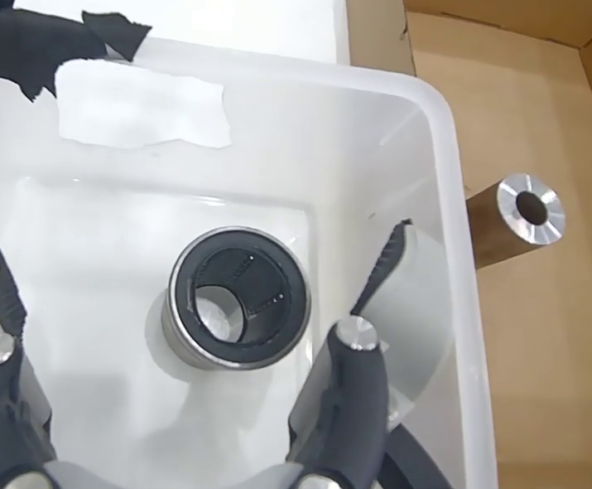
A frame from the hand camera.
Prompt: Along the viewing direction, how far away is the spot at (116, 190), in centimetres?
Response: About 20.6 centimetres.

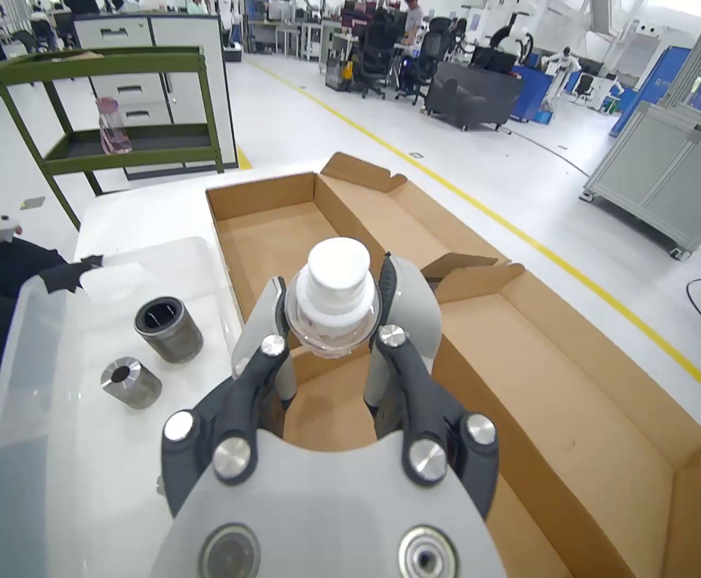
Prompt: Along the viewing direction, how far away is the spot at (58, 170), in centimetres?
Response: About 89.6 centimetres.

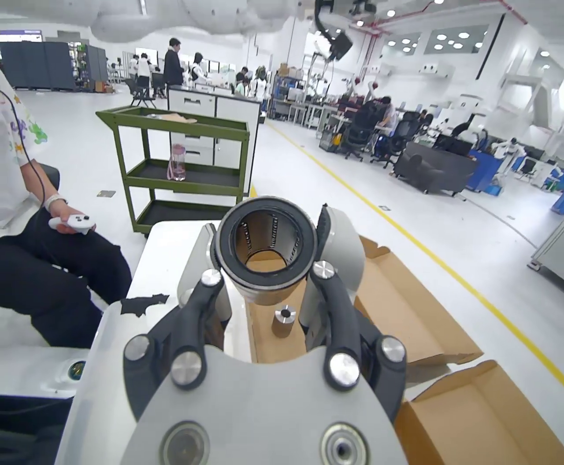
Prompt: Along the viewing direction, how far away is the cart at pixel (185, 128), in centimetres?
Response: About 98.9 centimetres.

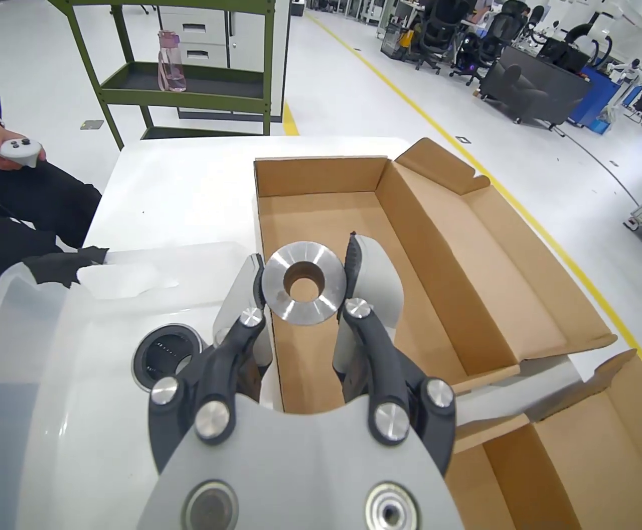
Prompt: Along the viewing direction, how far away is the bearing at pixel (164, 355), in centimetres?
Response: About 18.8 centimetres.

